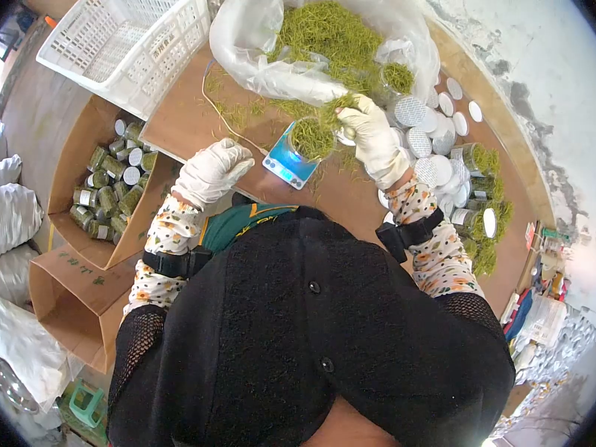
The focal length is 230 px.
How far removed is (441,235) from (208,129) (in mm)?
510

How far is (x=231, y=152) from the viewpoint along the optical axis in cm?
32.1

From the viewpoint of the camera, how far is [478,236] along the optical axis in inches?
19.91

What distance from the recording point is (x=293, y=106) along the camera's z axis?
484mm

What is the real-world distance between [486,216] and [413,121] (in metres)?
0.343

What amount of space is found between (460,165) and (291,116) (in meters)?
0.488

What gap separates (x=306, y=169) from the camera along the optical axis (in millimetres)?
504

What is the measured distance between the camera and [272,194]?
51.5 centimetres

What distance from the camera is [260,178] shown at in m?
0.504

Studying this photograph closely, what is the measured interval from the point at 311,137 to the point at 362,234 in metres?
0.300

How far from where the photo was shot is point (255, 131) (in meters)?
0.481

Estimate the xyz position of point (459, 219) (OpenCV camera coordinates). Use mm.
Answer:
(475, -8, 551)

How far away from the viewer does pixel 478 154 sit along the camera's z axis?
18.74 inches

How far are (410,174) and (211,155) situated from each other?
0.965ft

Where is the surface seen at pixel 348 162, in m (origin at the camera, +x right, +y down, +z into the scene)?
(0.124, -0.148, 0.536)

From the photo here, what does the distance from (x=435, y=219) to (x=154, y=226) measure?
428 mm

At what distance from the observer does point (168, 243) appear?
0.933 feet

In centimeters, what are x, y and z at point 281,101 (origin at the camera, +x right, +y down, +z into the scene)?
(-3.8, -28.2, 47.8)
